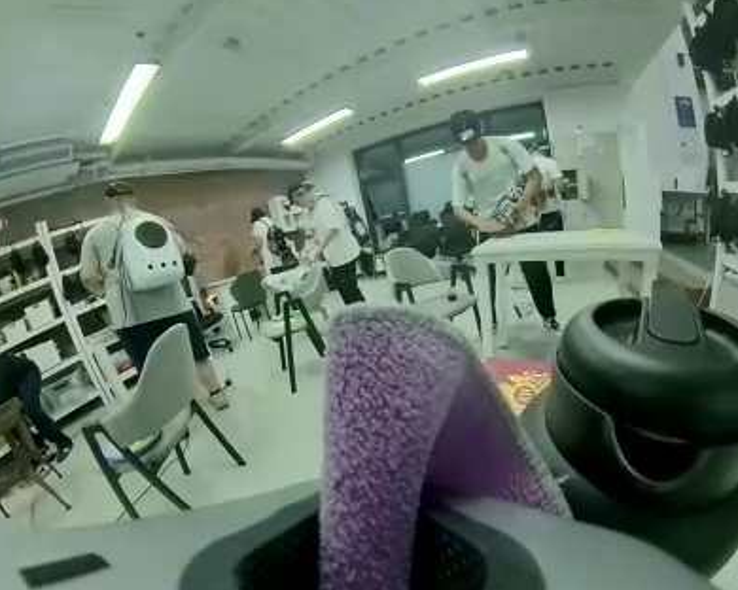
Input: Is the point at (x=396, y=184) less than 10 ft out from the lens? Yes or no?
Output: no
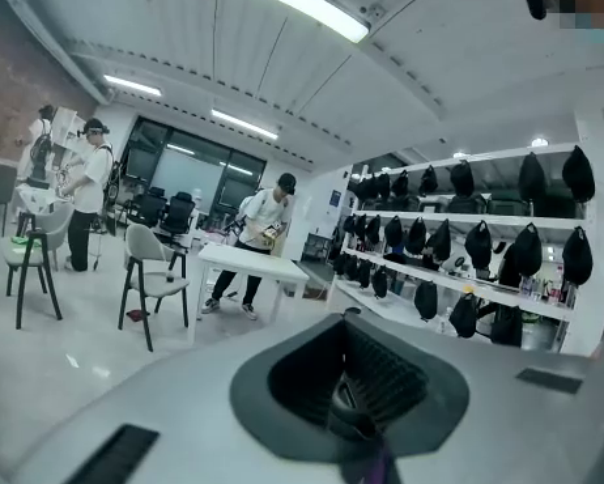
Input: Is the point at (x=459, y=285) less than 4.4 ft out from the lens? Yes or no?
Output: yes
